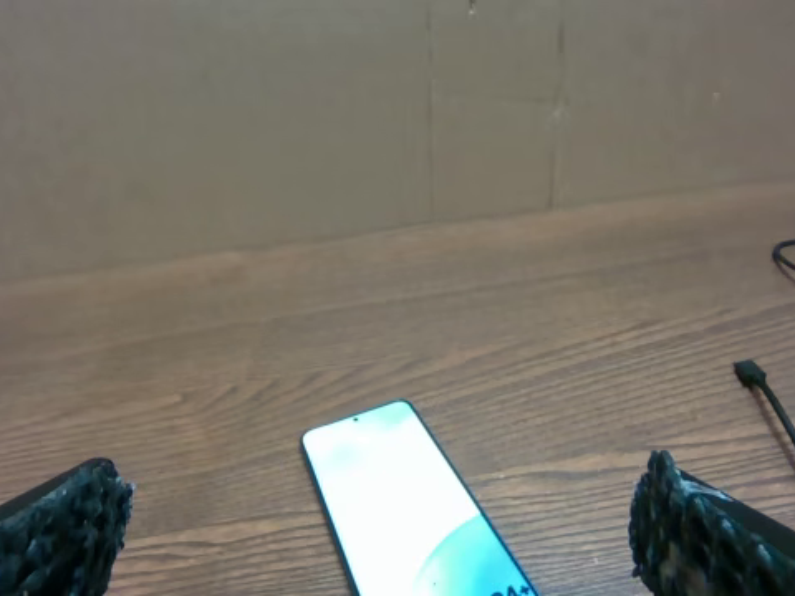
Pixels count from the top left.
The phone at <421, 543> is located 0.191 m from the end effector's fingertips.
